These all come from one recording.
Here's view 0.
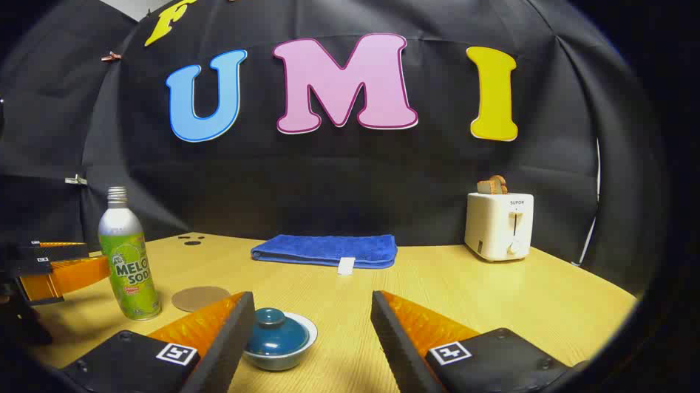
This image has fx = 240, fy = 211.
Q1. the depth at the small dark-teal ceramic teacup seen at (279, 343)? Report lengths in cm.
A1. The depth is 15.4 cm.

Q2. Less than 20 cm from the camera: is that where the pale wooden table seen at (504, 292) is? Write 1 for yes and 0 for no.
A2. 0

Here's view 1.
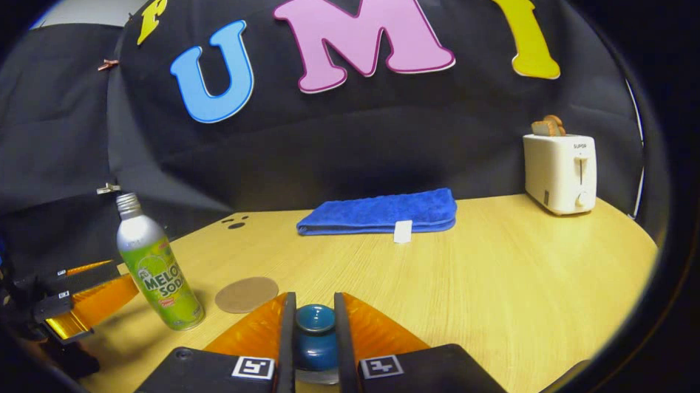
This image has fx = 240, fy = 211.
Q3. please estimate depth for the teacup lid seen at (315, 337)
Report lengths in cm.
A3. 10.3 cm.

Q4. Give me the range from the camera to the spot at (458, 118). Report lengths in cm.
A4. Roughly 49.8 cm from the viewpoint.

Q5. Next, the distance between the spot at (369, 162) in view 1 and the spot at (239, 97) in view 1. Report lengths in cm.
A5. That's roughly 43.3 cm.

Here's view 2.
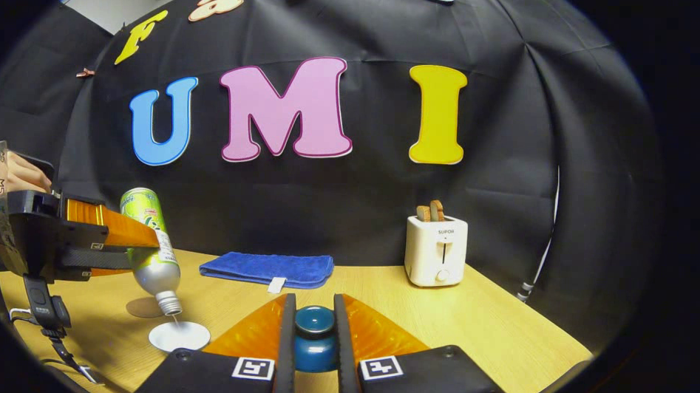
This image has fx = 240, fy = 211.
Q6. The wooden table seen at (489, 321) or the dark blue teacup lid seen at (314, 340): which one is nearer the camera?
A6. The dark blue teacup lid is nearer.

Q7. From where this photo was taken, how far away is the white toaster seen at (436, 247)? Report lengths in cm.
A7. The camera is 47.1 cm from the white toaster seen at (436, 247).

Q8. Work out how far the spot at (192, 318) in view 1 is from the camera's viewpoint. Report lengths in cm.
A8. Approximately 20.6 cm.

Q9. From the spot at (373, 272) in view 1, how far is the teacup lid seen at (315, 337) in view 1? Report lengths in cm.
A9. About 25.4 cm apart.

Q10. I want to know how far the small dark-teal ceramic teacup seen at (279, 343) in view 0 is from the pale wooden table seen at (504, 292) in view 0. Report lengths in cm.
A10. The distance is about 36.6 cm.

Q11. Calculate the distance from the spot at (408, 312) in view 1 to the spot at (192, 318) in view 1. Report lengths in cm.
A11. Just about 26.0 cm.

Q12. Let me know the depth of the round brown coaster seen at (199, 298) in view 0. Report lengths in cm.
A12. Approximately 30.4 cm.

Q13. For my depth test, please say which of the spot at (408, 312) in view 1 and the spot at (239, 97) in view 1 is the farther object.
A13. The more distant is the spot at (239, 97) in view 1.

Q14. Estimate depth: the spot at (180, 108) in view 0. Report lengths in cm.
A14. Estimated at 63.0 cm.

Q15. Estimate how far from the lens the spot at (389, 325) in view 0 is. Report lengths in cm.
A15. Estimated at 10.5 cm.

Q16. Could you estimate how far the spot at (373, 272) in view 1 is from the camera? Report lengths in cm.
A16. Roughly 34.6 cm.

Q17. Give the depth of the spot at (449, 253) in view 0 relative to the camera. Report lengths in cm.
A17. 58.3 cm, roughly.

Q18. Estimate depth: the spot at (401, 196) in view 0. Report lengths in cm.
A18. The spot at (401, 196) in view 0 sits about 65.4 cm away.

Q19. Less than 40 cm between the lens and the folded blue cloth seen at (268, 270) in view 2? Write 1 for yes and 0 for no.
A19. 0

